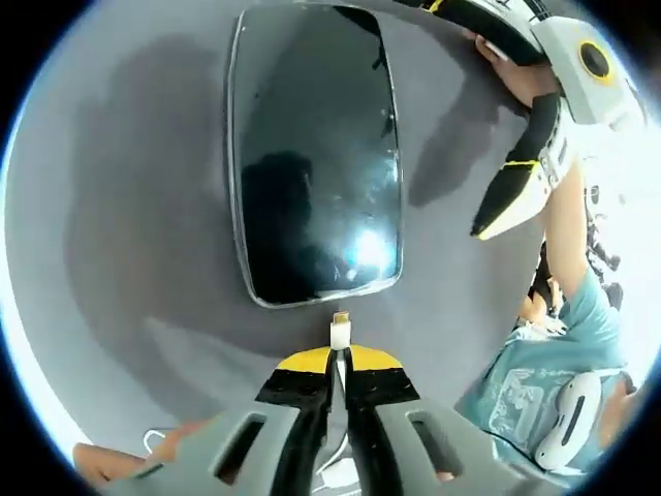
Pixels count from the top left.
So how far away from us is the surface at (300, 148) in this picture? Approx. 7.5 centimeters
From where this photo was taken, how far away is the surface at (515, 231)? Approx. 12.7 centimeters
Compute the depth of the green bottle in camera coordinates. Not found
